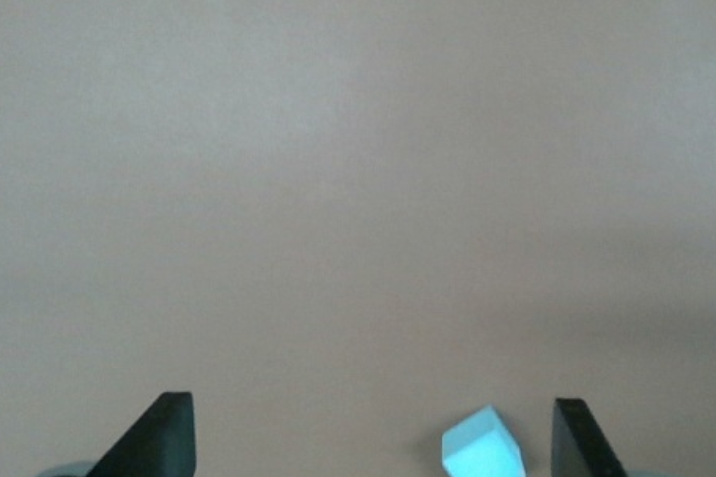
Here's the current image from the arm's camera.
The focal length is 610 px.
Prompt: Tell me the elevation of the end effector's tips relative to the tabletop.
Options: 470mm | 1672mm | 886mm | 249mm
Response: 470mm

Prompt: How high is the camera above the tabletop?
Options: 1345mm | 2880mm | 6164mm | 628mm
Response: 628mm

